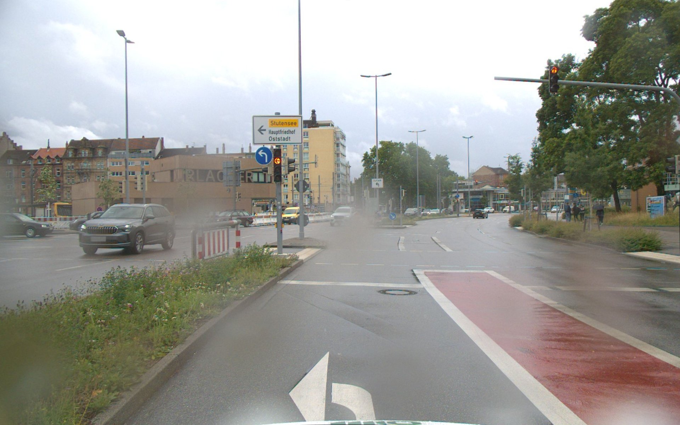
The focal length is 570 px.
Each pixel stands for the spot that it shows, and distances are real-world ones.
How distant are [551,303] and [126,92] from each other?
114ft

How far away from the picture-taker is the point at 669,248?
70.3ft

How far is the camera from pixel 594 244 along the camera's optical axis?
24441 mm

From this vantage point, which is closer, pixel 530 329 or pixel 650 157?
pixel 530 329

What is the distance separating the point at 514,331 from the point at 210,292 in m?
4.60

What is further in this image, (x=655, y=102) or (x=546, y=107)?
(x=546, y=107)

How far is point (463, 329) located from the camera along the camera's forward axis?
23.9 feet

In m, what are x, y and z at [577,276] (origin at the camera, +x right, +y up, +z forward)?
(5.42, -1.51, 13.39)

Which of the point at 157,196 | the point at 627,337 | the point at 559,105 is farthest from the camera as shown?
the point at 157,196

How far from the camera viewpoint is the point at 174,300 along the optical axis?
7090mm

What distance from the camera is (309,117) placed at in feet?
63.9

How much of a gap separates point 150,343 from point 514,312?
17.7 feet

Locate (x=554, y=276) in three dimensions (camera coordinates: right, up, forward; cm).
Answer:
(504, -154, 1377)

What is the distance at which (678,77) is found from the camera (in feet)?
154

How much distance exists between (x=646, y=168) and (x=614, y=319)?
143 feet

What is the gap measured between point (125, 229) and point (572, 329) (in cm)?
1536

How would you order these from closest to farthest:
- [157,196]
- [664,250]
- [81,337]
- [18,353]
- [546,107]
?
[81,337]
[18,353]
[664,250]
[546,107]
[157,196]

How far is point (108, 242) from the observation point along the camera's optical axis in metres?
18.9

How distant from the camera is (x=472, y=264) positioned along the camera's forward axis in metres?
16.5

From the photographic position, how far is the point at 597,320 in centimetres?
802

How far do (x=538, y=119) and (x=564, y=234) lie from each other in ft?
102

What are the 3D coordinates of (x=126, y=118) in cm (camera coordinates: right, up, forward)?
(-1449, 573, 3789)

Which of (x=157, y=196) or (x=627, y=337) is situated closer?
(x=627, y=337)
